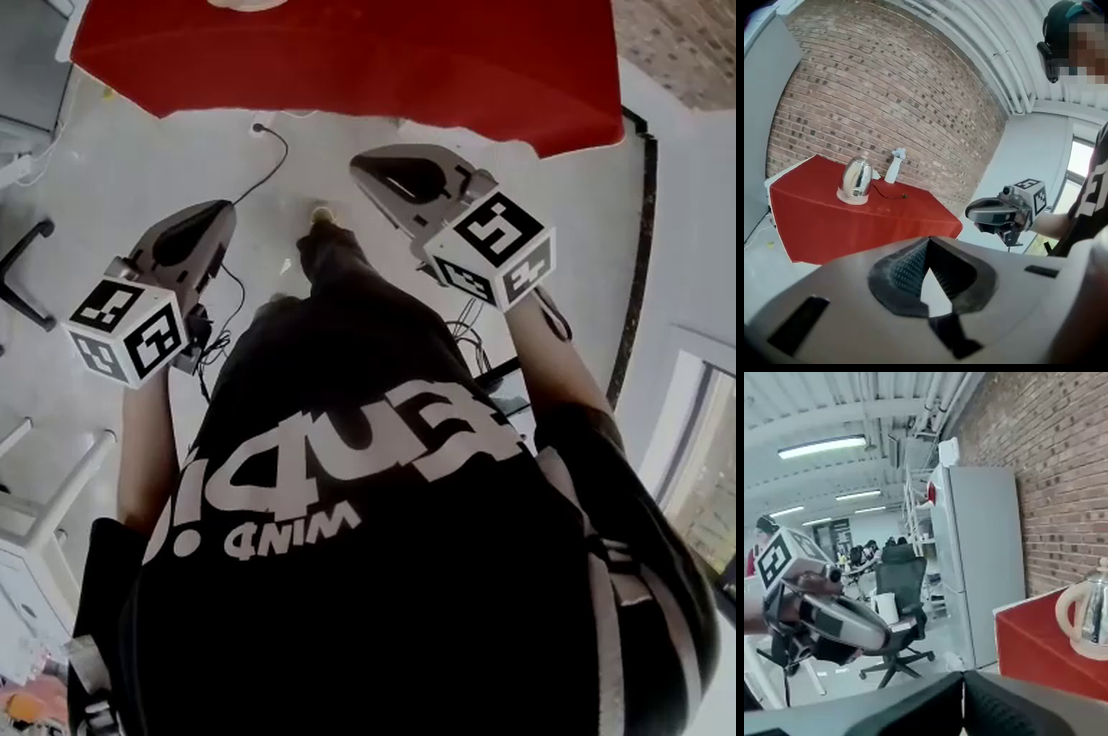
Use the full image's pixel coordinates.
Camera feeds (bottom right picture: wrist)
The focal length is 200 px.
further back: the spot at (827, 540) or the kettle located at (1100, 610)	the spot at (827, 540)
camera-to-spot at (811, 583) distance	9 inches
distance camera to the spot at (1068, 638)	17 inches
